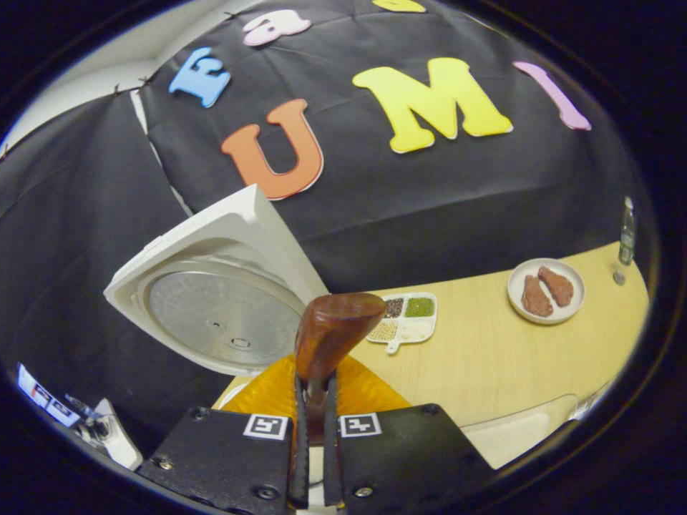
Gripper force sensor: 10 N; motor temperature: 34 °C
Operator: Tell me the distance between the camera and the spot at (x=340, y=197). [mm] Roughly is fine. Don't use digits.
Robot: six hundred seventeen millimetres
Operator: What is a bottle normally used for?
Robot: Holding liquids.
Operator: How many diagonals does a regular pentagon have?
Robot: A regular pentagon has five diagonals.
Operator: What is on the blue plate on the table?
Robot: The plate is white; it holds two brown, meat-like pieces.
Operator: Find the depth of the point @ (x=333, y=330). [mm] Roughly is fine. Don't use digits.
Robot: eighty-one millimetres
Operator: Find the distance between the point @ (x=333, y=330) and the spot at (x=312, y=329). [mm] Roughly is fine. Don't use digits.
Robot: nine millimetres
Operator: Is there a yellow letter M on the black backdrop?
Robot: Yes, there is.
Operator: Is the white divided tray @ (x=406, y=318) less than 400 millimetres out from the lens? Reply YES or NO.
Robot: NO
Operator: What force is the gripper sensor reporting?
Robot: The gripper force sensor reports 10 N.
